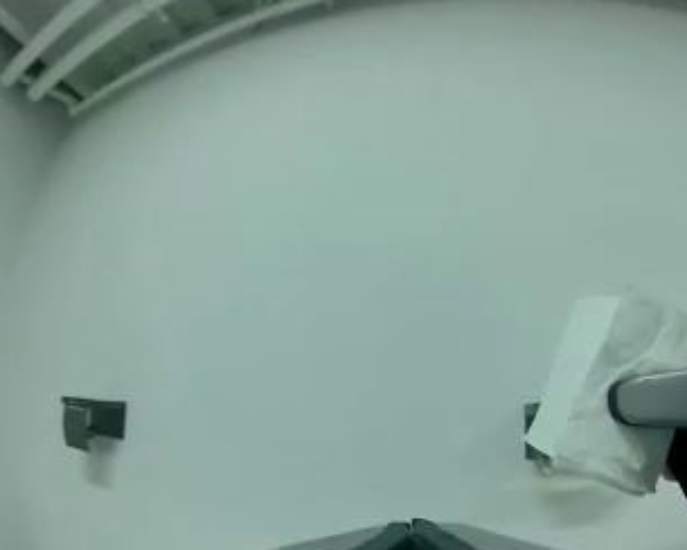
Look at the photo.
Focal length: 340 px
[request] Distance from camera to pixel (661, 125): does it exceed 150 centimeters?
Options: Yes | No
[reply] No
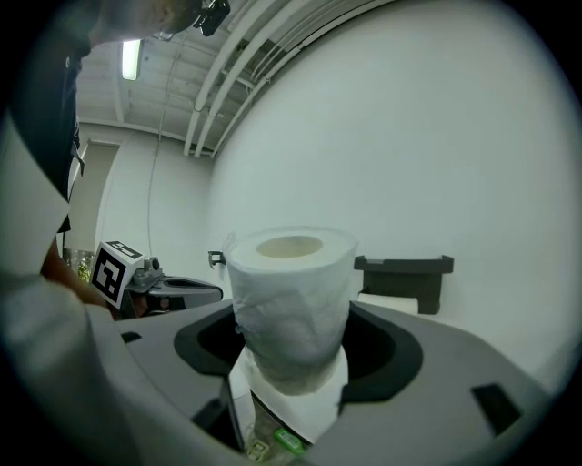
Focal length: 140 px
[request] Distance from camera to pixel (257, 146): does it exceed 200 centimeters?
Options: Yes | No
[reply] No
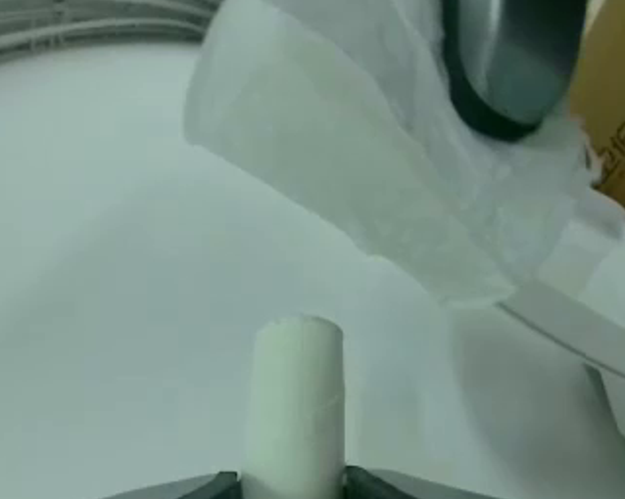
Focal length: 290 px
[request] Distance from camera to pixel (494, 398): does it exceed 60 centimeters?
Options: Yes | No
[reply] No
